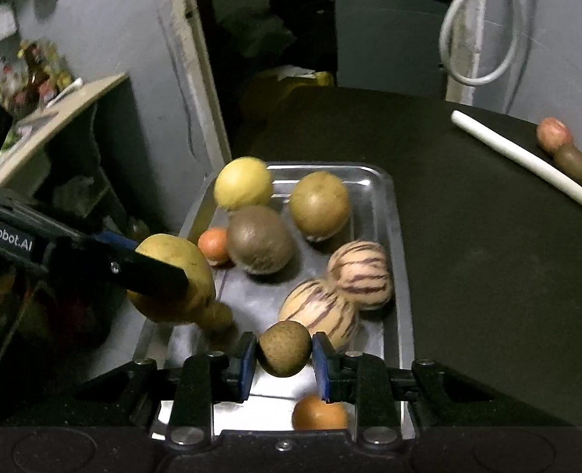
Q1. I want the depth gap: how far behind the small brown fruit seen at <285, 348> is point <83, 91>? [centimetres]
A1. 70.6 cm.

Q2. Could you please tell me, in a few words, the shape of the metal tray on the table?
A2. Rectangular with rounded corners

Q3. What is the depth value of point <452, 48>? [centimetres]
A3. 66.7 cm.

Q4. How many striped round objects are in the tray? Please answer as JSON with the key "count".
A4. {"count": 2}

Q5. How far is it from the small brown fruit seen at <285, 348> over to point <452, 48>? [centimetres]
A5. 85.8 cm.

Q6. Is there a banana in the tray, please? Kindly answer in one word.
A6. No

